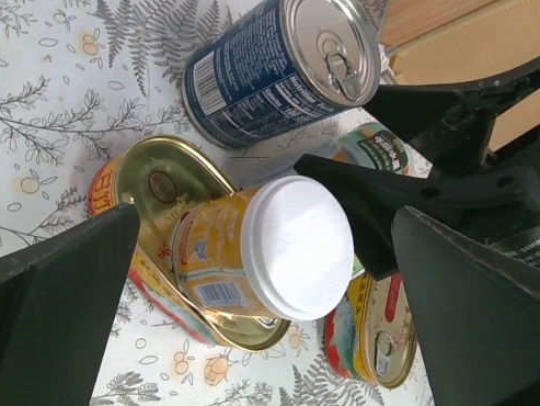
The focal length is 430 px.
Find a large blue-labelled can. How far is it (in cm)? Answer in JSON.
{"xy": [298, 63], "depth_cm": 22.3}
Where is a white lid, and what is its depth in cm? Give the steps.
Pixel: (296, 230)
Edge pixels: (297, 176), (297, 319)
Apparent size = 319 - 176 = 143 px
True size ≈ 6.4 cm
Distance = focal length · true size / apparent size = 430 · 6.4 / 143 = 19.2 cm
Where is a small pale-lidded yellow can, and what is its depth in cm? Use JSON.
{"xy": [264, 250], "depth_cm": 17.7}
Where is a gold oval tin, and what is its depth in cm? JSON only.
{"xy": [162, 176], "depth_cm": 23.6}
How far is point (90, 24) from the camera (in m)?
0.268
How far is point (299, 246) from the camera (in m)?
0.190
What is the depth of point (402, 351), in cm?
33.8
